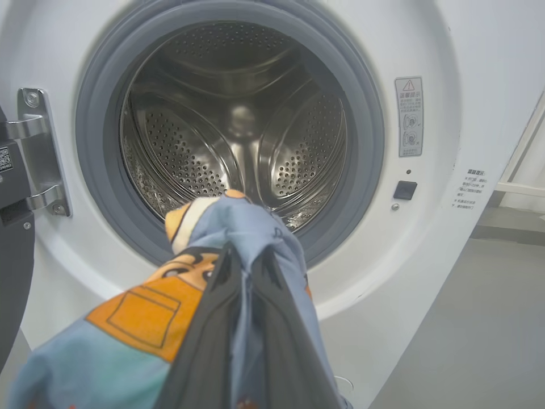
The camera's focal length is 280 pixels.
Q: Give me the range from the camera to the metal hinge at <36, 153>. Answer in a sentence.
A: The camera is separated from the metal hinge at <36, 153> by 10.1 in.
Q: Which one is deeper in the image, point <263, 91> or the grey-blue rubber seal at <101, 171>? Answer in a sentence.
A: For the grey-blue rubber seal at <101, 171> versus point <263, 91>, the deeper object is point <263, 91>.
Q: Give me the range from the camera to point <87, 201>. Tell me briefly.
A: Point <87, 201> appears at a camera distance of 11.6 in.
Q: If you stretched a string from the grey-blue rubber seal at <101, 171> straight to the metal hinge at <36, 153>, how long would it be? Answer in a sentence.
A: The grey-blue rubber seal at <101, 171> and the metal hinge at <36, 153> sit about 2.4 in from each other.
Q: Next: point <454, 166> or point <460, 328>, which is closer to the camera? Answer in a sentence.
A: Of point <454, 166> and point <460, 328>, the camera is closer to point <454, 166>.
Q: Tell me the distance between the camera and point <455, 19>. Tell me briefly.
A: Point <455, 19> has a depth from the camera of 9.4 in.
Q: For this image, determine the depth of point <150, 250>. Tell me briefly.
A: In camera coordinates, point <150, 250> has a depth of 13.2 in.
